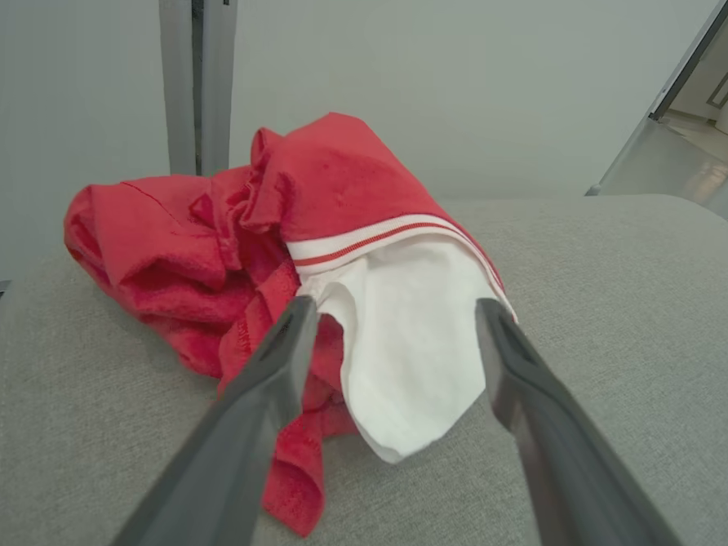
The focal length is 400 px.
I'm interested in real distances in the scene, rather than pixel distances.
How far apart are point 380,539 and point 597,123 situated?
101.7 centimetres

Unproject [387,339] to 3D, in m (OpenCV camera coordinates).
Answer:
(0.010, 0.029, 0.174)

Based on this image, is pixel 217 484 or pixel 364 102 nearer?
pixel 217 484

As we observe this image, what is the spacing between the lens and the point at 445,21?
1.953ft

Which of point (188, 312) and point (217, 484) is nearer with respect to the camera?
point (217, 484)

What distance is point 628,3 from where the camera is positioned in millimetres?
701

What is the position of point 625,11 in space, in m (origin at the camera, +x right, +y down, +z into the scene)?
(0.492, -0.492, 0.713)

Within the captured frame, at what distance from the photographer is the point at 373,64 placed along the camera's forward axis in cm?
59.8

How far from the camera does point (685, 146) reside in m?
3.184

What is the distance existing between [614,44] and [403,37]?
1.578 ft

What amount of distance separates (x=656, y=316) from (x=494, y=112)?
20.06 inches

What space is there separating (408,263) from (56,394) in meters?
0.206

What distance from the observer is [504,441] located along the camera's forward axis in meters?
0.239

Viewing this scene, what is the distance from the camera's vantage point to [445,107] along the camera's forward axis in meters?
0.703

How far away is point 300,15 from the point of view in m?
0.514

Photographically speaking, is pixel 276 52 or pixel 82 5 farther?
pixel 276 52

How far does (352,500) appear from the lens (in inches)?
7.77

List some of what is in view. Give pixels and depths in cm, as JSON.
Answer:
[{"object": "white panel", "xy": [413, 366], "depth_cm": 17.2}]
